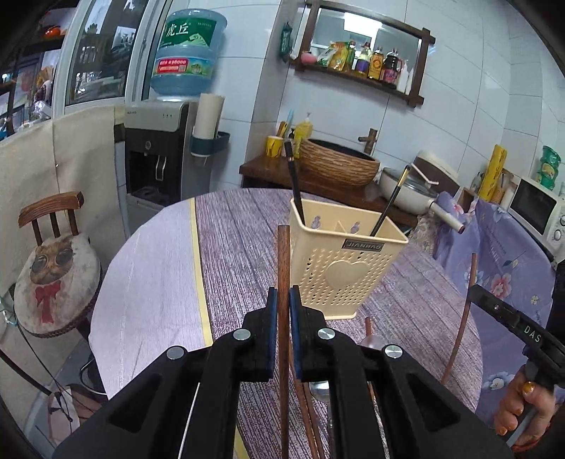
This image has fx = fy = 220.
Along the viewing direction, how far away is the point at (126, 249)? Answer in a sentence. The camera is 32.0 cm from the point at (126, 249).
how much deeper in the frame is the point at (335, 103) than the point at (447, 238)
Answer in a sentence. My estimate is 30.8 cm.
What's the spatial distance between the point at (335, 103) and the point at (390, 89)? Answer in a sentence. I'd say 32.6 cm.
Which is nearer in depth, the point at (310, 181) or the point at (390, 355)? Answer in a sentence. It's the point at (390, 355).
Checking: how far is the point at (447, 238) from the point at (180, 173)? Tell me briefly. roughly 110.0 cm
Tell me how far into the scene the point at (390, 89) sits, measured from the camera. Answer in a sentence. The depth is 83.3 cm.
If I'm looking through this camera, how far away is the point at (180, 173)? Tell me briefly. Around 72.5 cm.
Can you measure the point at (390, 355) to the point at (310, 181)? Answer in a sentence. I get 83.4 cm.
